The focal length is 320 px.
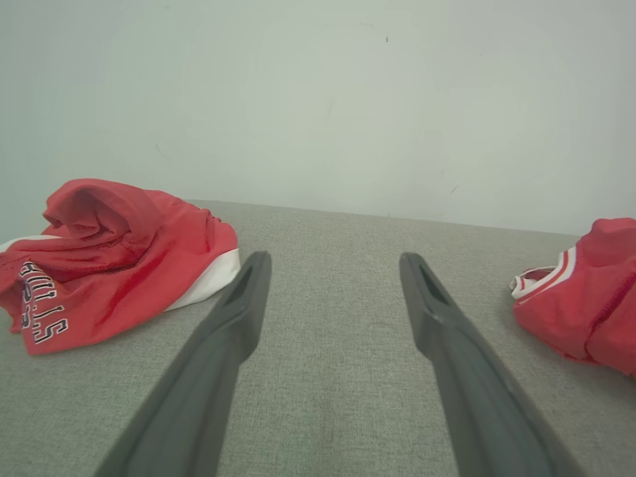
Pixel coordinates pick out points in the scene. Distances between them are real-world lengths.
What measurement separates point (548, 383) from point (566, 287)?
0.255 ft

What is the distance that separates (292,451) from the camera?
0.610 feet

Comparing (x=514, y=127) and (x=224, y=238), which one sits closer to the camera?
(x=224, y=238)

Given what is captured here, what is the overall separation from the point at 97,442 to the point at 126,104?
23.42 inches

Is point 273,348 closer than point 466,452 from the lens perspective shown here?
No

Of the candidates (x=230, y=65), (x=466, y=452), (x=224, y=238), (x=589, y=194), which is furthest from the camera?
(x=589, y=194)

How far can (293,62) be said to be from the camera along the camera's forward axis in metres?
0.56

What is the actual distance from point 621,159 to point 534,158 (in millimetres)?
183

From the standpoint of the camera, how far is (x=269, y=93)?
58.3 cm

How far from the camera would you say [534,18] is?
52.3cm

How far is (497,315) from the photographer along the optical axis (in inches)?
11.47

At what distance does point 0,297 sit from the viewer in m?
0.24

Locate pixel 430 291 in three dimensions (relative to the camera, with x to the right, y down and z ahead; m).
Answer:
(0.032, 0.015, 0.091)

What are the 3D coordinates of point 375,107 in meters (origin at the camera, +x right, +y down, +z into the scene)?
(0.104, -0.238, 0.589)

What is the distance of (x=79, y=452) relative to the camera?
177 mm

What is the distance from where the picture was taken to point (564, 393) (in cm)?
22.6

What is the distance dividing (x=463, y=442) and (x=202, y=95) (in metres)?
0.65

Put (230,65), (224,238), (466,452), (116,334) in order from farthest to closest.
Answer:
(230,65) → (224,238) → (116,334) → (466,452)

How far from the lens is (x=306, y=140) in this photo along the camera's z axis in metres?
0.62

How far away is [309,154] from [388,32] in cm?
24.2

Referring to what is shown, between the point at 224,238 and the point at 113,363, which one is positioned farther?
the point at 224,238

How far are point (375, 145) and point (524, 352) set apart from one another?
45.8 centimetres

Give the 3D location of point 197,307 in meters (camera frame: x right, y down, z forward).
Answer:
(-0.105, 0.060, 0.277)
